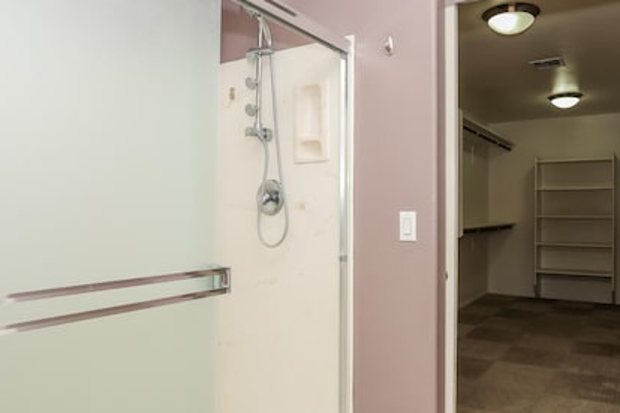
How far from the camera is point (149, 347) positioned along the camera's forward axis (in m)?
1.32

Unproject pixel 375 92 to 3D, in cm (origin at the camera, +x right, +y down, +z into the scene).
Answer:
(27, -47, 194)

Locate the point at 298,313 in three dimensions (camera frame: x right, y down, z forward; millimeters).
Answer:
(-43, 494, 2202)

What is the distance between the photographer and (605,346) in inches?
148

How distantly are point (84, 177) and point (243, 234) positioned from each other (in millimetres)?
1209

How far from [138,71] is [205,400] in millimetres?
940

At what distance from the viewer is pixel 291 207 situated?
2.23 metres

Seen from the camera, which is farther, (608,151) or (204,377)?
(608,151)

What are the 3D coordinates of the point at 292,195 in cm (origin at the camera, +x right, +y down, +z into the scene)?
(-7, -5, 223)

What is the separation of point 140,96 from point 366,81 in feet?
3.16

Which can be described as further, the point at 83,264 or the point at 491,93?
the point at 491,93

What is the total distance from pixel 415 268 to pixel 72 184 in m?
1.18

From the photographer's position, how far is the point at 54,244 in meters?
1.16

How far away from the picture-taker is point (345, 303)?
2012 mm

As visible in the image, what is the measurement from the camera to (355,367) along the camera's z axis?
1.97 metres

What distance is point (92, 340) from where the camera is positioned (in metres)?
1.21

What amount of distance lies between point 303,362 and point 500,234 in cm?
496

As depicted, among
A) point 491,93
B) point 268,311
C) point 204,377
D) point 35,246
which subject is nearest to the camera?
point 35,246

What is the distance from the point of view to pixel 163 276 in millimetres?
1349

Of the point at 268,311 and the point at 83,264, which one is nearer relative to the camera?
the point at 83,264

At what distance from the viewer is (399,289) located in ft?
6.09

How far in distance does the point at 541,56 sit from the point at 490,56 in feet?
1.30

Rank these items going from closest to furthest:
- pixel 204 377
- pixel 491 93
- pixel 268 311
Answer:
pixel 204 377
pixel 268 311
pixel 491 93
